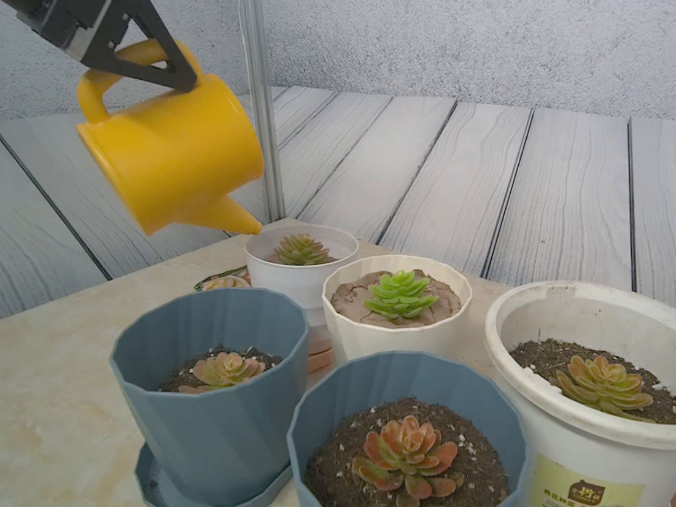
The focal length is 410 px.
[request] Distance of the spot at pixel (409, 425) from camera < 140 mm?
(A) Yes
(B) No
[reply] (B)
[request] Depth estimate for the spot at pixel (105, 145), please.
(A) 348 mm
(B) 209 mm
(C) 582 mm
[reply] (A)
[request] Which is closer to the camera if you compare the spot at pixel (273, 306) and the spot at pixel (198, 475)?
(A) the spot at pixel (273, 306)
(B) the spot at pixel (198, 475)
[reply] (B)
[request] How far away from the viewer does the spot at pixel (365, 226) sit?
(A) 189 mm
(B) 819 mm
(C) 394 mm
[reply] (B)
